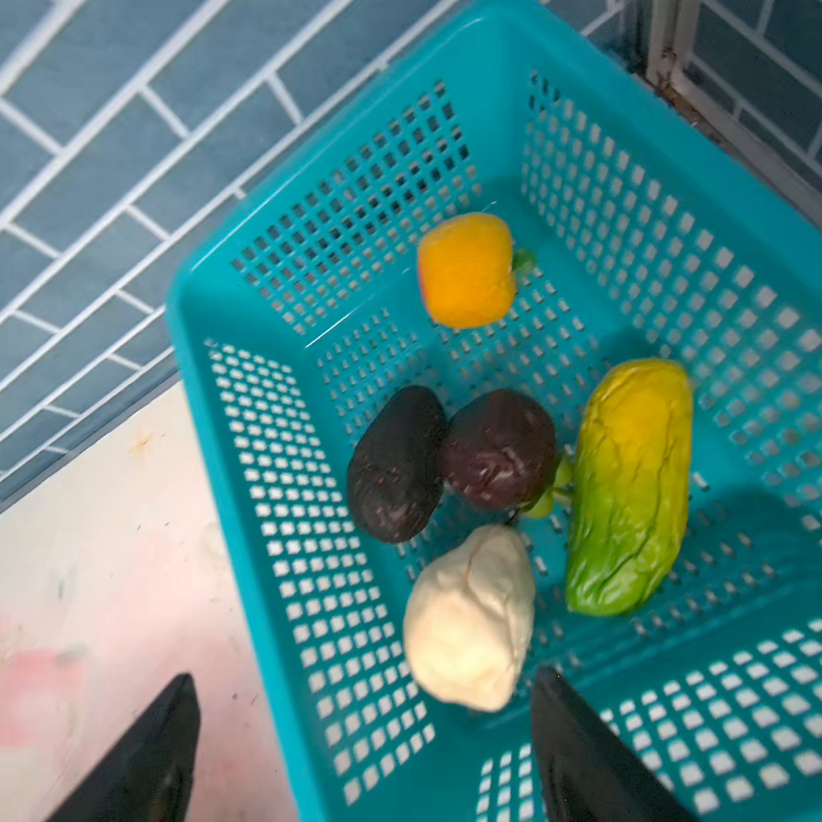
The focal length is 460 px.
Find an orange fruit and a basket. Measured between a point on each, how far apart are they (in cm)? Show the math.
Orange fruit: at (466, 271), depth ≈ 26.7 cm
Basket: at (187, 320), depth ≈ 30.1 cm
Offset across the image ≈ 17.5 cm
Depth offset = 30.1 - 26.7 = 3.4 cm
Straight-line distance = √(offset across the image² + depth offset²) = √(17.5² + 3.4²) = 17.8 cm
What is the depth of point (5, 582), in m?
0.499
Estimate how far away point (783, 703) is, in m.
0.169
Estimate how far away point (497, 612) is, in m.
0.217
